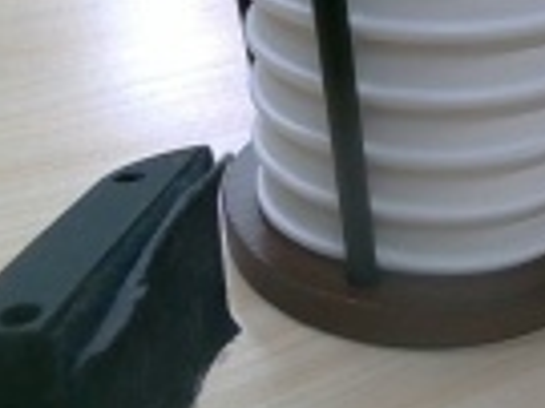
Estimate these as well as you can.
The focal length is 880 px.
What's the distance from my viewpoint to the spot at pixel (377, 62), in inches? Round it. Approximately 7 in
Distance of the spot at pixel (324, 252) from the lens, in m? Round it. Approximately 0.20 m
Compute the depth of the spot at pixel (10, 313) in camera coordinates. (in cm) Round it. Approximately 7 cm
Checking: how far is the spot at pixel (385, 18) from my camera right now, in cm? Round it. Approximately 16 cm
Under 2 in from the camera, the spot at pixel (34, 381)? No
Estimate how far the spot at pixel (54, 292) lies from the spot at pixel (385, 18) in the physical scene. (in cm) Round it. Approximately 10 cm
